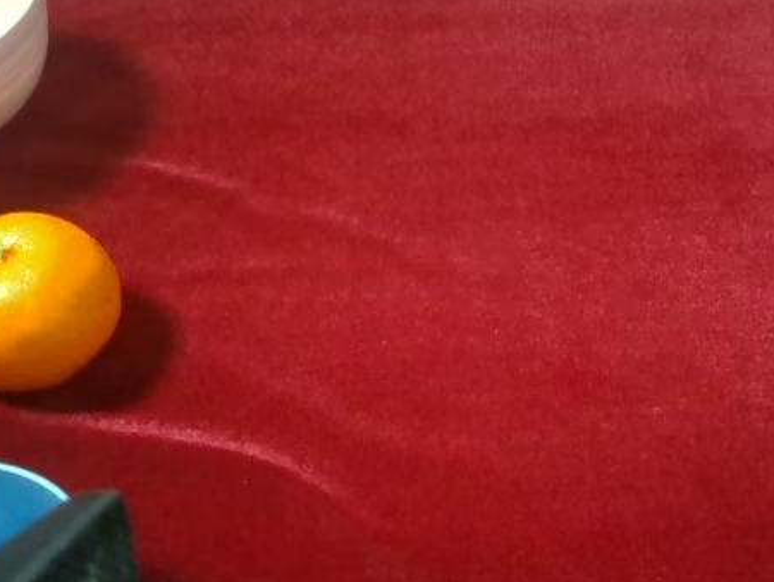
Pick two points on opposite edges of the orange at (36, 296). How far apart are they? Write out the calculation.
True span: about 7.2 cm
Opposite edges: (36, 214), (36, 388)
Span in pixels = 388 - 214 = 174 px
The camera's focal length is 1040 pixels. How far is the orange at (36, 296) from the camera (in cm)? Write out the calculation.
Depth = focal length * true span / span in pixels = 1040 * 7.2 / 174 = 43.0 cm
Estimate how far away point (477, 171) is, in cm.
53.4
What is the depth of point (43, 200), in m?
0.515
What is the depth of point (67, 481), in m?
0.419
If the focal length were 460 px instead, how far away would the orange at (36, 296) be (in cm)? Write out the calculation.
Depth = focal length * true span / span in pixels = 460 * 7.2 / 174 = 19.0 cm
